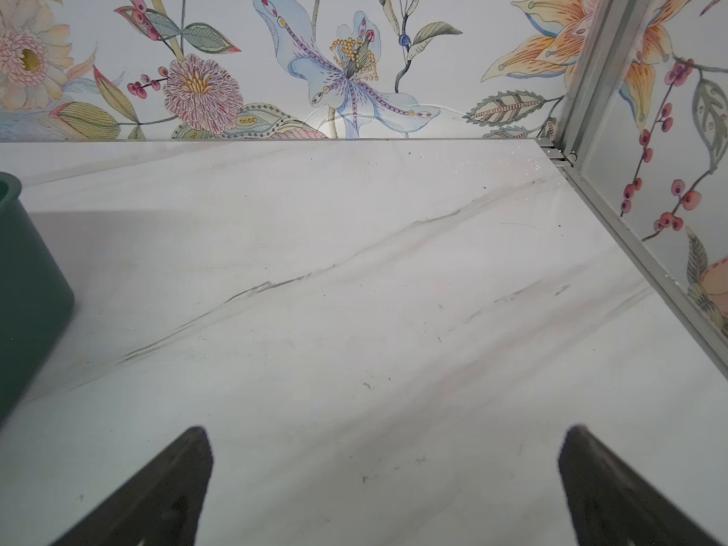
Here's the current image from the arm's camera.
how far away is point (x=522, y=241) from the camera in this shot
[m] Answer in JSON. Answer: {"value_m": 0.293}
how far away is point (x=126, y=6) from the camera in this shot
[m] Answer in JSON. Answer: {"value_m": 0.368}
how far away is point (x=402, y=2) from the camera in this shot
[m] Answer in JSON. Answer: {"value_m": 0.368}
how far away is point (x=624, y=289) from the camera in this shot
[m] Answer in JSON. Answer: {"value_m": 0.257}
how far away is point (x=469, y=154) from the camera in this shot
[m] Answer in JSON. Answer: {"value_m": 0.398}
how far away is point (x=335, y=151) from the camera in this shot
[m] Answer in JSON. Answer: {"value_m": 0.405}
